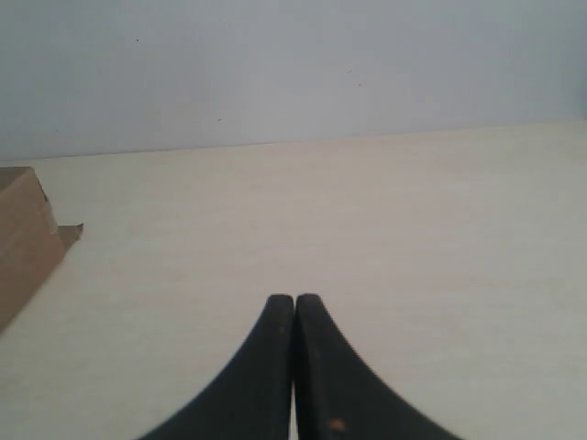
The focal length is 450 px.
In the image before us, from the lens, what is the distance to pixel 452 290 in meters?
0.404

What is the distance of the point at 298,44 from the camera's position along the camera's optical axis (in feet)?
2.079

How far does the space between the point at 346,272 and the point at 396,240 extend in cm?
7.4

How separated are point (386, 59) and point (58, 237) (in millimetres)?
480

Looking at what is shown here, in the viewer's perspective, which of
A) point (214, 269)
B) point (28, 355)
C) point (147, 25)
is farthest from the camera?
point (147, 25)

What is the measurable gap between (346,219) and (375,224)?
34 millimetres

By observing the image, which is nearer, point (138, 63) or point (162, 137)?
point (138, 63)

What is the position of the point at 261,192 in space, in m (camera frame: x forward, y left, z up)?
(0.580, 0.039, 0.013)

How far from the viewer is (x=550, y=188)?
0.543 m

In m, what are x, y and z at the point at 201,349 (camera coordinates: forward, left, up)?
(0.364, 0.073, -0.118)

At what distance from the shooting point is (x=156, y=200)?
0.579 meters

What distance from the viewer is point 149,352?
14.40 inches

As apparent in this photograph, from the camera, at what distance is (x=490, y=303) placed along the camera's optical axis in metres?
0.387

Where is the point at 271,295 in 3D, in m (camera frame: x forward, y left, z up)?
(0.399, 0.019, -0.083)

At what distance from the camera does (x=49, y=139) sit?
2.327ft

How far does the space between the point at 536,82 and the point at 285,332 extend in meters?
0.705

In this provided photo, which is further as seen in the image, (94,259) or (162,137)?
(162,137)

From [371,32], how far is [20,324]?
0.536 m

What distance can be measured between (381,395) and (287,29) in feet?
2.009

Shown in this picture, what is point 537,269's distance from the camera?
0.421 m

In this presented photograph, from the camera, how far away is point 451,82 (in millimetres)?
666

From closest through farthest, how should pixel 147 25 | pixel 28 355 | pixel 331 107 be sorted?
pixel 28 355 → pixel 147 25 → pixel 331 107

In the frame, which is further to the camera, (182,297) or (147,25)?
(147,25)
